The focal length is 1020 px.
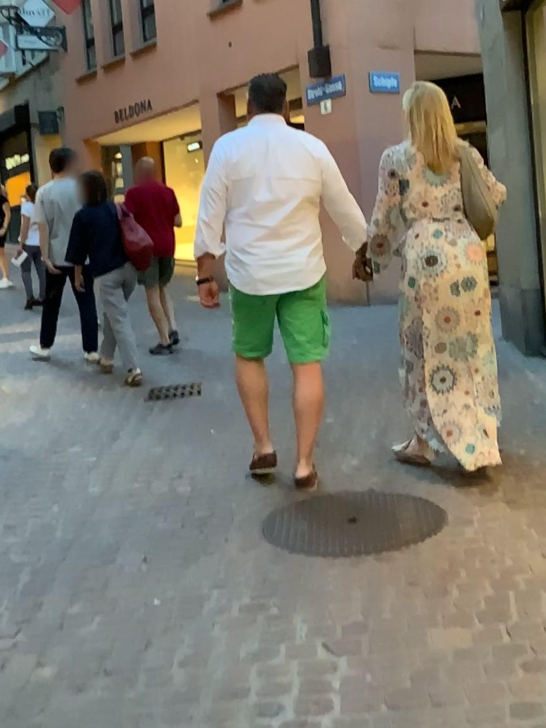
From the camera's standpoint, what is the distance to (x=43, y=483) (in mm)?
4876

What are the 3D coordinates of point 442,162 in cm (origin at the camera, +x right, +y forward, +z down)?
(72, 428, -85)

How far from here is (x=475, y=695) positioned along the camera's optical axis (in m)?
2.61

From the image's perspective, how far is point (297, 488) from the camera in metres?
4.48

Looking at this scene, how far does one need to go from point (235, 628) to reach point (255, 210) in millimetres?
1784

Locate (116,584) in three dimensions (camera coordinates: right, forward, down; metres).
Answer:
(-0.54, 3.59, 0.75)

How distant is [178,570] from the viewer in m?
3.68

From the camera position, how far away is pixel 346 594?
3.32 metres

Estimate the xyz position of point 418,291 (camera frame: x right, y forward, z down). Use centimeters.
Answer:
(62, 432, -30)

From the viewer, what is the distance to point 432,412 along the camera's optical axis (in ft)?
14.4

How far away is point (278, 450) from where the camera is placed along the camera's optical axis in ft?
15.1

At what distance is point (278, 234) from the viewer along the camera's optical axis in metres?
4.24

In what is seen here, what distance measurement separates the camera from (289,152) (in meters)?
4.23

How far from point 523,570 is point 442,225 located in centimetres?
155
